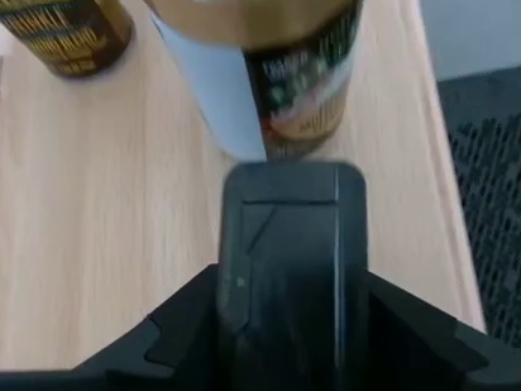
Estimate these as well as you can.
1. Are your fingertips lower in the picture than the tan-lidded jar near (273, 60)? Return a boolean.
true
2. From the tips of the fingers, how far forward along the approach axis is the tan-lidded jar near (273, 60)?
~0.9 cm
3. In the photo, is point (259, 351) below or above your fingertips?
below
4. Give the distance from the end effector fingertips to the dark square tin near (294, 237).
~3.0 cm
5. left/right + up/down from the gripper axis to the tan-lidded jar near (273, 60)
0.5 cm left and 5.6 cm up
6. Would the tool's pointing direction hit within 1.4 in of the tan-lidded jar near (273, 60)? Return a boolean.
false
